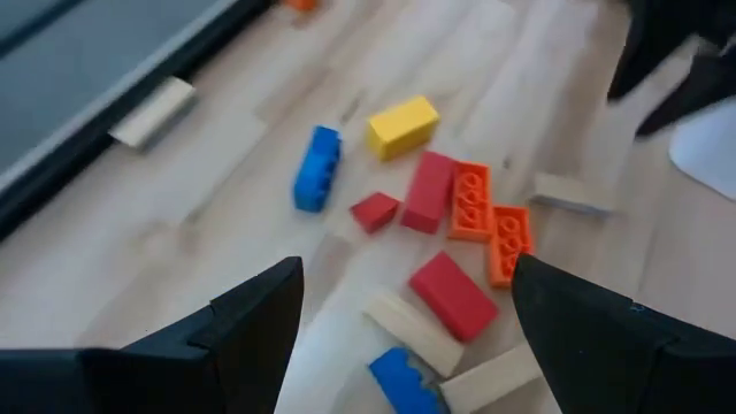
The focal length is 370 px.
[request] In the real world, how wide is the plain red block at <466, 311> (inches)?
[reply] approx. 1.4 inches
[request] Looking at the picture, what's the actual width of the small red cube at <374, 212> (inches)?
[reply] approx. 1.4 inches
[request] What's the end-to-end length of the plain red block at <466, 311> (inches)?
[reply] approx. 2.4 inches
